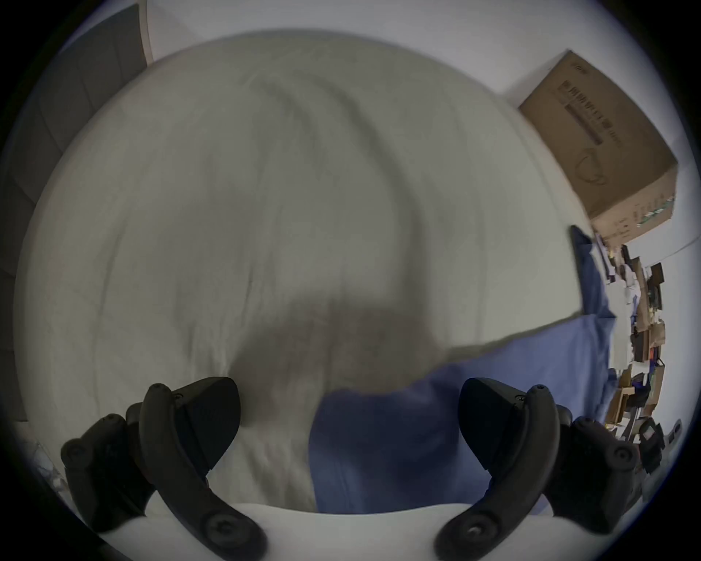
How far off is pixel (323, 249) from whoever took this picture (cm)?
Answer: 9.3 cm
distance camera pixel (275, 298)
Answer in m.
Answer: 0.082 m
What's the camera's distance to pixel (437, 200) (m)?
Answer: 0.117 m
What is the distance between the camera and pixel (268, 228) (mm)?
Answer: 90 mm
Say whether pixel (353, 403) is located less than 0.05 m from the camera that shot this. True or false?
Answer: false
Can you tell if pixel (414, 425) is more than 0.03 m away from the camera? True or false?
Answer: true
